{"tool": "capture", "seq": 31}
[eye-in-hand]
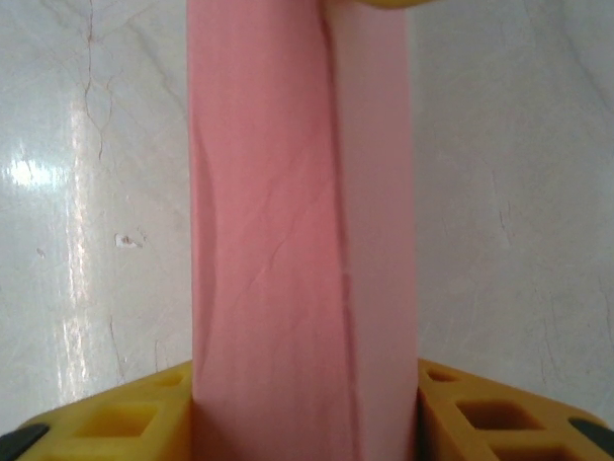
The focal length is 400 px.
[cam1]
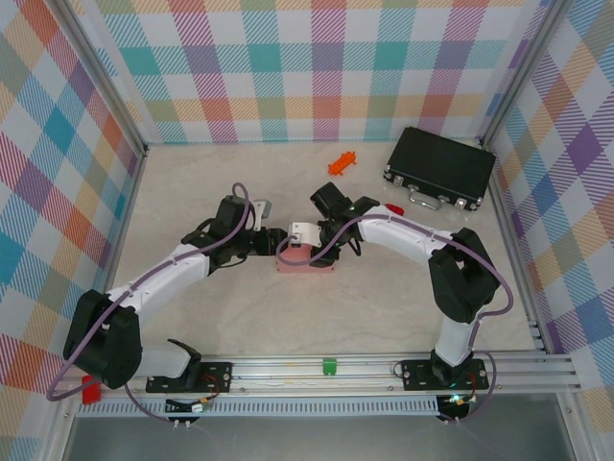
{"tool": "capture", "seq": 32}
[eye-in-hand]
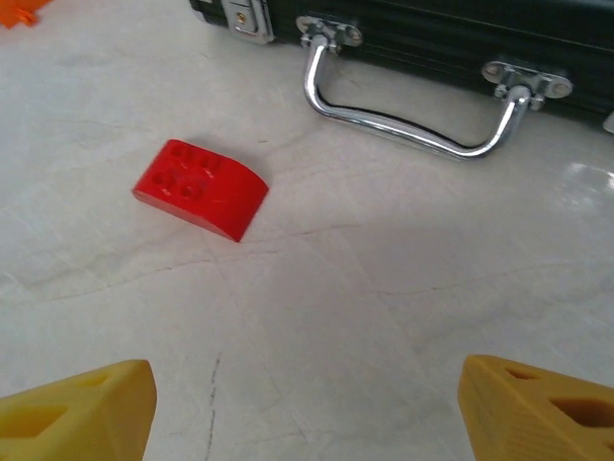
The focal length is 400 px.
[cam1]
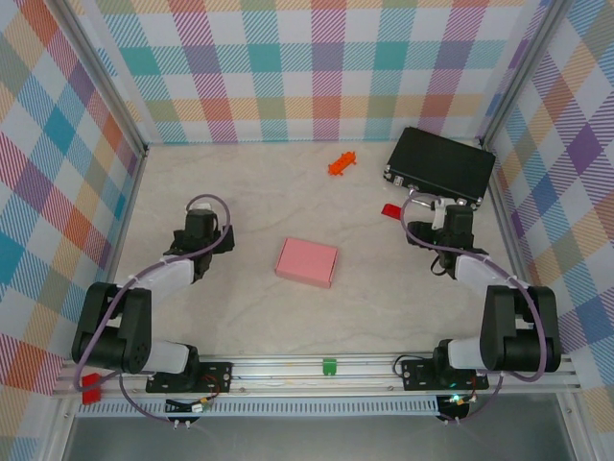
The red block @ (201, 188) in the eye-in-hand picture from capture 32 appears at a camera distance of 18.1cm.
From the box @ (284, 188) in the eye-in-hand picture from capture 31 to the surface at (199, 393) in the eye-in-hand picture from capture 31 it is 3.9cm.
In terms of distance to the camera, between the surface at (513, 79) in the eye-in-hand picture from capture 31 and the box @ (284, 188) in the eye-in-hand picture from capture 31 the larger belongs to the surface at (513, 79) in the eye-in-hand picture from capture 31.
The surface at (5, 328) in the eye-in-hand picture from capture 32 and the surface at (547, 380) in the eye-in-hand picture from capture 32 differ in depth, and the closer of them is the surface at (547, 380) in the eye-in-hand picture from capture 32.
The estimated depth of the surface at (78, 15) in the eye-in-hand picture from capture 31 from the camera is 16.8cm.
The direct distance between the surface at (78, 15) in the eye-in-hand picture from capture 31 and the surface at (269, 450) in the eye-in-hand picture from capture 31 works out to 18.9cm.
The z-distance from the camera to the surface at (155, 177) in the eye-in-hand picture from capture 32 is 18.8cm.
